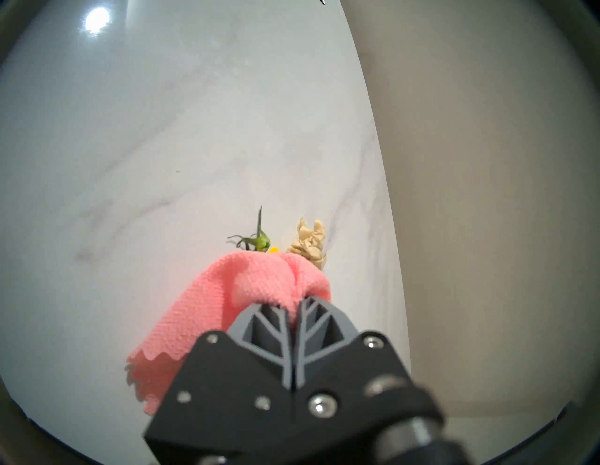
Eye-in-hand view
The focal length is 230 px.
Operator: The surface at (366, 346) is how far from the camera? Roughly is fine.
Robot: It's about 7 cm away.
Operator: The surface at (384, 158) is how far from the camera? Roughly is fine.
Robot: It's about 86 cm away.
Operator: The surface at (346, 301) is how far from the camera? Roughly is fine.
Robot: It's about 33 cm away.
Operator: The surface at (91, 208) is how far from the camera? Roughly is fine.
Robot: It's about 9 cm away.
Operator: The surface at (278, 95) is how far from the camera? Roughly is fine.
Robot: It's about 25 cm away.
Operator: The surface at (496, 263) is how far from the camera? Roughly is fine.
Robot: It's about 72 cm away.
